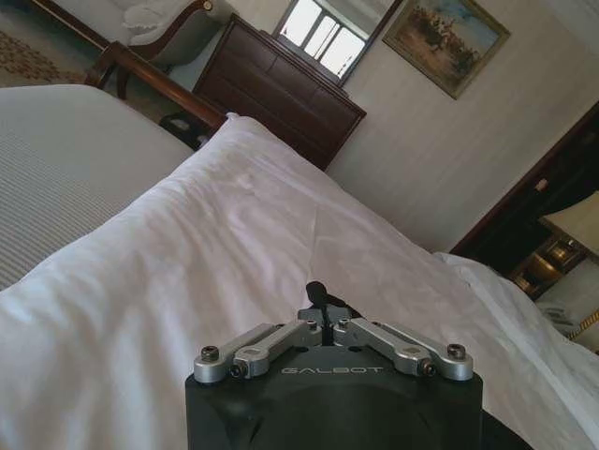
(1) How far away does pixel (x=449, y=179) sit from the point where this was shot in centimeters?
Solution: 337 cm
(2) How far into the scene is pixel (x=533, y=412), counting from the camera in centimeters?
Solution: 80 cm
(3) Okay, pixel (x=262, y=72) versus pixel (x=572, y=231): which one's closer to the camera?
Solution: pixel (x=572, y=231)
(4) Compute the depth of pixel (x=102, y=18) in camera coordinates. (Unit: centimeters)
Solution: 231 cm
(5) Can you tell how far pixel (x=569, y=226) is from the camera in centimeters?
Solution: 209 cm
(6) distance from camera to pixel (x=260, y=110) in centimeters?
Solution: 275 cm
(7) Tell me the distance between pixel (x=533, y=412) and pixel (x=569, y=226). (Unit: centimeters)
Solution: 170 cm
